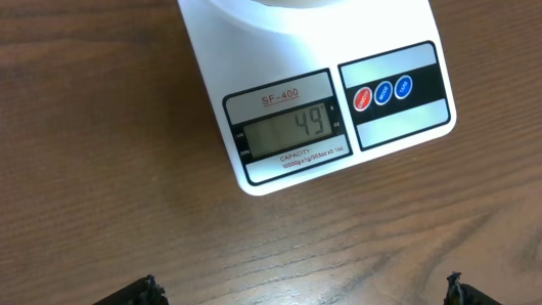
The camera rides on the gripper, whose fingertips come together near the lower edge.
Please estimate how far the scale at column 326, row 75 lies ahead of the gripper tips along its pointing axis. Roughly is fine. Reply in plain English.
The forward offset of the scale at column 326, row 75 from the gripper's fingertips along the tool axis is 141 millimetres.
Where do I need to move, side to side and up and down, to be pointing at the scale at column 326, row 75? Roughly is fine. Reply in plain English.
The alignment correction needed for the scale at column 326, row 75 in the gripper's frame is 12 millimetres to the right and 43 millimetres up.
